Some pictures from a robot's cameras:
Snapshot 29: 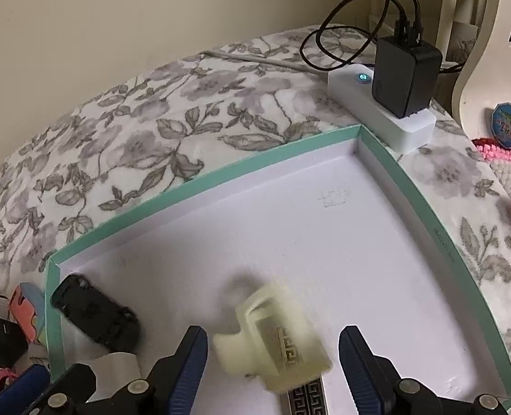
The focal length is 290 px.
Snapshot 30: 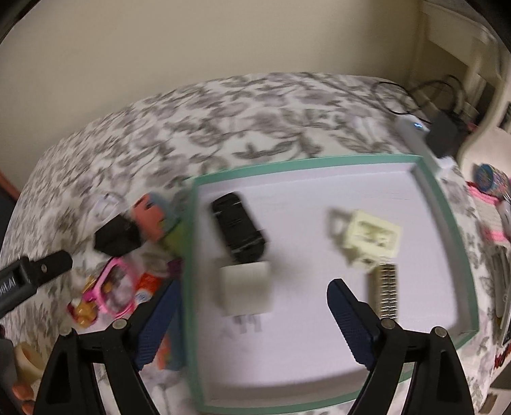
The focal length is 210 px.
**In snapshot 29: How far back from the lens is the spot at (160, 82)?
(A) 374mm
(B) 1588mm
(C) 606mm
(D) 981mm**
(A)

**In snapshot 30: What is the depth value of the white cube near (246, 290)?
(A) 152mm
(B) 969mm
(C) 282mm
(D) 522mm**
(A)

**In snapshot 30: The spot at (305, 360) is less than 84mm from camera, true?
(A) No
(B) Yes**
(A)

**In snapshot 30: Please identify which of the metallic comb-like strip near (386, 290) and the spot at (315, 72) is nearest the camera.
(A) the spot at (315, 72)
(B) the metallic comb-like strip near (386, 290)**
(B)

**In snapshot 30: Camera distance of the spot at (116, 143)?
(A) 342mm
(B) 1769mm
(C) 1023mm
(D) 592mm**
(A)

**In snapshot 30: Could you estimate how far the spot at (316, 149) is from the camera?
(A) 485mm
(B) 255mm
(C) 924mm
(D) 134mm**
(B)

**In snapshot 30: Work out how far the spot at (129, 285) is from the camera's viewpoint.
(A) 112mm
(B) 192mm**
(B)

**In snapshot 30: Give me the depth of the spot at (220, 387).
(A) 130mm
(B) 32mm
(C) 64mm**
(A)

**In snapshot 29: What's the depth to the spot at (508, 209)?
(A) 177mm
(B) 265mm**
(A)

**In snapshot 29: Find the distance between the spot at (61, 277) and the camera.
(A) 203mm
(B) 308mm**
(A)

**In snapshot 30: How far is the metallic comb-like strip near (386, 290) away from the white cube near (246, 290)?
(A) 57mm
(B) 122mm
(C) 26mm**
(B)

